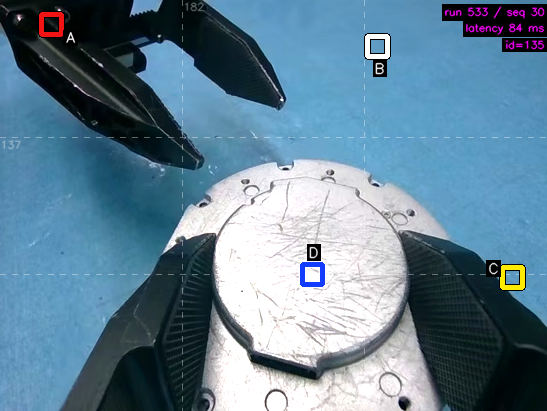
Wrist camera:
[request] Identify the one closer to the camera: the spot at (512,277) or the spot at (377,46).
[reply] spot at (512,277)
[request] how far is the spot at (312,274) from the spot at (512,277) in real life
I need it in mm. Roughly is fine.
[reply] 108
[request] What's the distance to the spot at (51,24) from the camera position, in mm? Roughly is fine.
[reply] 106
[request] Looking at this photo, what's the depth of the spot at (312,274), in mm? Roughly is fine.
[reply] 92
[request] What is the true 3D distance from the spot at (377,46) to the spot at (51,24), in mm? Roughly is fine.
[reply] 230
